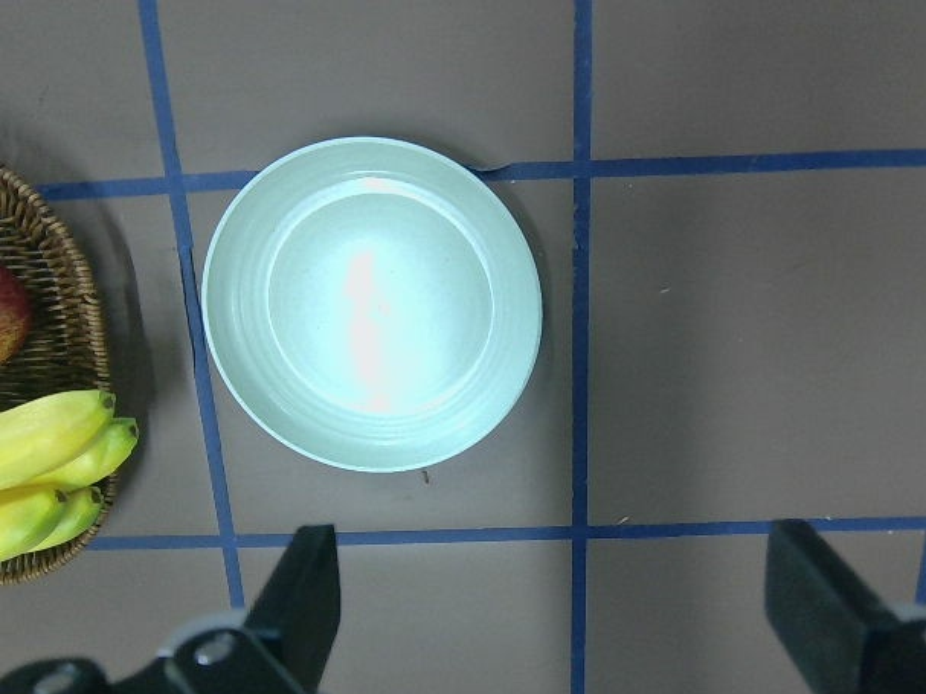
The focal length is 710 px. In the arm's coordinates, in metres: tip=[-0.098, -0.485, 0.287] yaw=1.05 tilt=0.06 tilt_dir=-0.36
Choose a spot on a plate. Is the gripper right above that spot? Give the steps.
Plate: at (371, 296)
Spot straight below the gripper: (525, 310)
Error right in the picture ≈ -0.092 m
Error up in the picture ≈ 0.007 m
Picture right, in the arm's axes = (cos(yaw), sin(yaw)) = (cos(1.05), sin(1.05)) = (0.498, 0.867)
Picture up, in the arm's axes = (-sin(yaw), cos(yaw)) = (-0.867, 0.498)
Move = error right × picture right + error up × picture up = -0.092 × (0.498, 0.867) + 0.007 × (-0.867, 0.498) = (-0.052, -0.076) m
Target = tip + move = (-0.098, -0.485) + (-0.052, -0.076) = (-0.150, -0.561) m
Length of the move = √((-0.052)² + (-0.076)²) = 0.092 m
Lined up (within 0.02 m)? 0.092 ≥ 0.02, so no
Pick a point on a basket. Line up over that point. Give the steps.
Basket: at (63, 357)
Spot straight below the gripper: (525, 310)
Error right in the picture ≈ -0.283 m
Error up in the picture ≈ -0.025 m
Picture right, in the arm's axes = (cos(yaw), sin(yaw)) = (cos(1.05), sin(1.05)) = (0.498, 0.867)
Picture up, in the arm's axes = (-sin(yaw), cos(yaw)) = (-0.867, 0.498)
Move = error right × picture right + error up × picture up = -0.283 × (0.498, 0.867) + (-0.025) × (-0.867, 0.498) = (-0.119, -0.258) m
Target = tip + move = (-0.098, -0.485) + (-0.119, -0.258) = (-0.217, -0.743) m
Length of the move = √((-0.119)² + (-0.258)²) = 0.284 m
Lined up already (within 0.02 m)? 0.284 ≥ 0.02, so no
